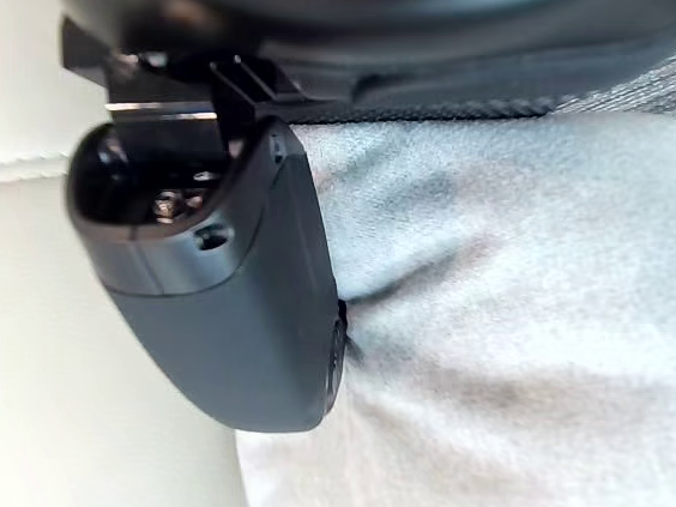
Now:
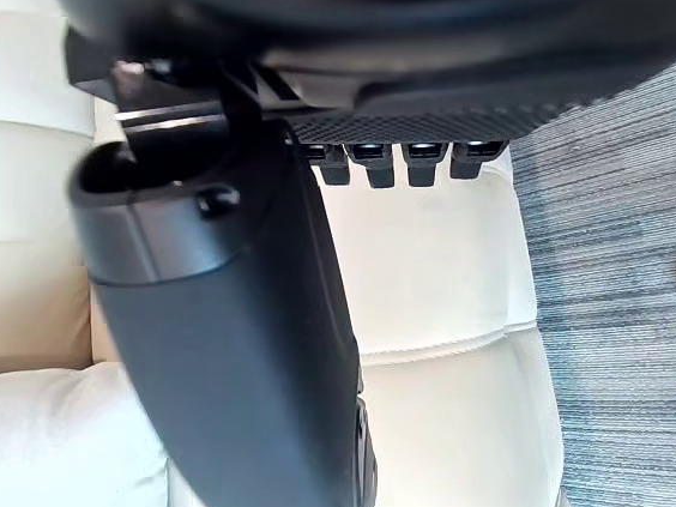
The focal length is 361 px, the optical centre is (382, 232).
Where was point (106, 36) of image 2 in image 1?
on the gripper
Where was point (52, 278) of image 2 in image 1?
out of view
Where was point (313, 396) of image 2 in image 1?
on the gripper
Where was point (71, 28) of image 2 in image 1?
on the gripper
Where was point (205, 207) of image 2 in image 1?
on the gripper
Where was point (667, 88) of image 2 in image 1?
out of view
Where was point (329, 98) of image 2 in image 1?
on the gripper
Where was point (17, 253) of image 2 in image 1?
out of view
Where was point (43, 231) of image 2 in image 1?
out of view
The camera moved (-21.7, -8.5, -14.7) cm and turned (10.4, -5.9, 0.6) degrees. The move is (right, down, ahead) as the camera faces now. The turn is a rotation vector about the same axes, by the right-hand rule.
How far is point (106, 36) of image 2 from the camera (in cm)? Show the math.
Match in image 1: it moves with the camera, so can't triangulate
Depth ~ 4.7 cm
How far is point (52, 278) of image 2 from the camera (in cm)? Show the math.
Match in image 1: out of view, so can't triangulate
Depth ~ 55.2 cm
